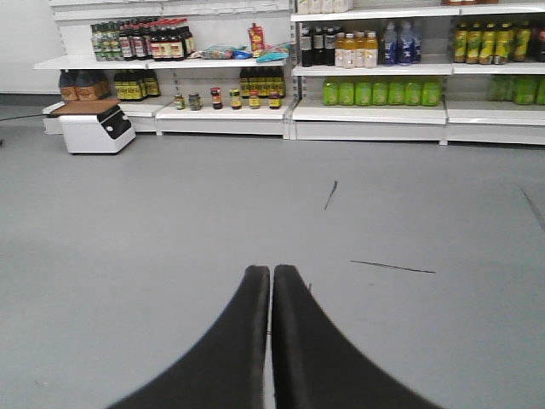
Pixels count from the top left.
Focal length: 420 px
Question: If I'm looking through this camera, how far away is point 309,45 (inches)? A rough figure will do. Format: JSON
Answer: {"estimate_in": 101}

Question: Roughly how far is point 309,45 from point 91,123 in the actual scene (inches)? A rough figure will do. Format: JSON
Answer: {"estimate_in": 56}

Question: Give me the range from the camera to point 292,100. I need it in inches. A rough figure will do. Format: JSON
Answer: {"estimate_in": 114}

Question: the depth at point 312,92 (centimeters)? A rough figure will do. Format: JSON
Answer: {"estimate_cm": 296}

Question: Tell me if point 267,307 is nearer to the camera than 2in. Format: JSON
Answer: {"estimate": false}

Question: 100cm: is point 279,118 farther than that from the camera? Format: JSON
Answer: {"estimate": true}

